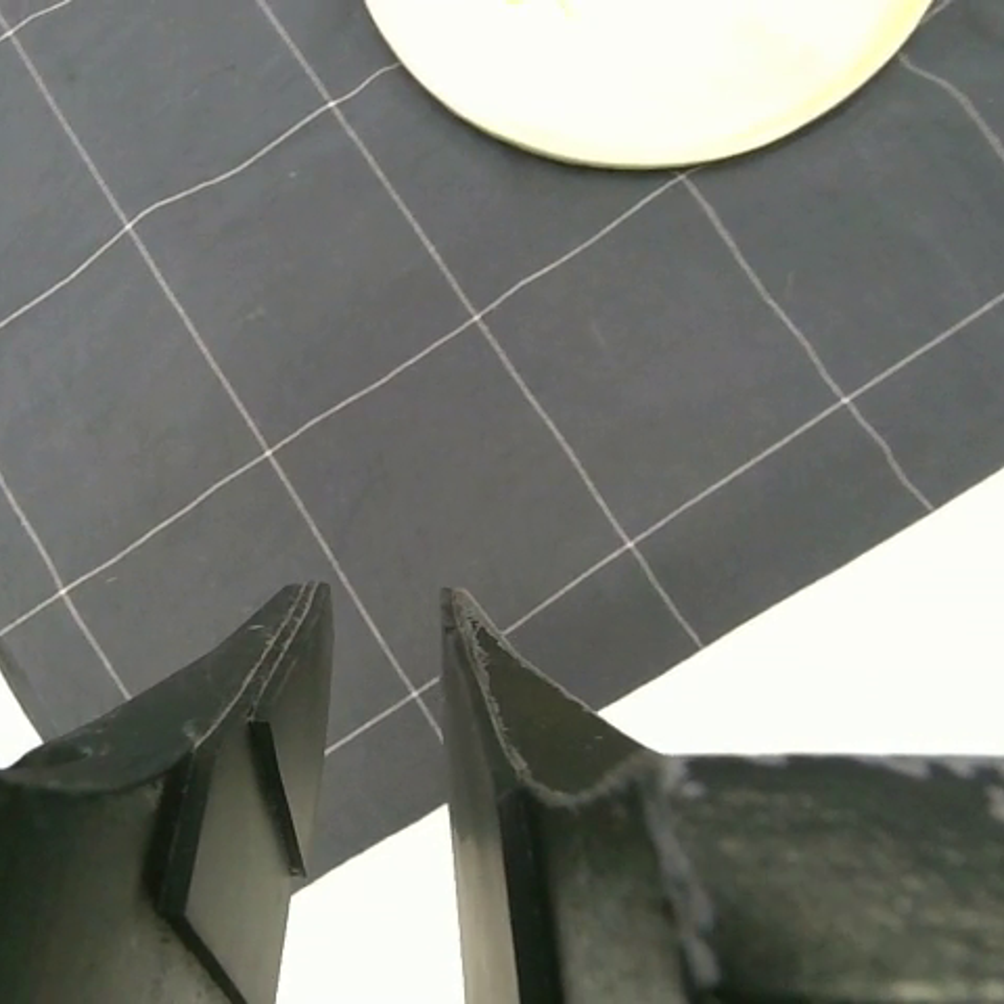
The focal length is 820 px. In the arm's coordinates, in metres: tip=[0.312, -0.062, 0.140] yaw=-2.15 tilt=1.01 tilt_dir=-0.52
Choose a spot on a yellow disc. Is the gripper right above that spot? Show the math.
Yellow disc: pixel (586, 82)
Where the gripper would land: (436, 604)
Gap right in the picture ~ 0.053 m
Gap up in the picture ~ 0.184 m
Picture right, in the arm's axes = (cos(yaw), sin(yaw)) = (cos(-2.15), sin(-2.15)) = (-0.547, -0.837)
Picture up, in the arm's axes = (-sin(yaw), cos(yaw)) = (0.837, -0.547)
Move = gap right * picture right + gap up * picture up = 0.053 * (-0.547, -0.837) + 0.184 * (0.837, -0.547) = (0.125, -0.145) m
New position = tip + move = (0.312, -0.062) + (0.125, -0.145) = (0.437, -0.207) m
Distance to move = sqrt(0.125**2 + (-0.145)**2) = 0.191 m
Lined up (within 0.02 m)? 0.191 >= 0.02, so no
